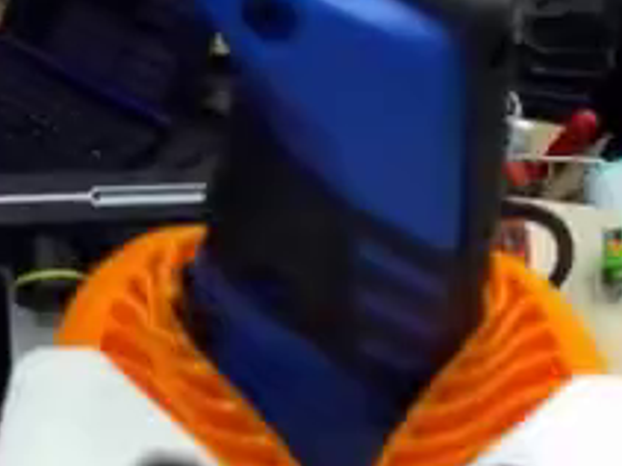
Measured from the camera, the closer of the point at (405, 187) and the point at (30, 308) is the point at (405, 187).
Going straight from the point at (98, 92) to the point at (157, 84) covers 8 cm.
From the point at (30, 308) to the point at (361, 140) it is 16 cm.
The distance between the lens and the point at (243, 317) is 17 cm.
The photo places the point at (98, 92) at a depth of 103 cm.
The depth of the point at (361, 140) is 15 cm.
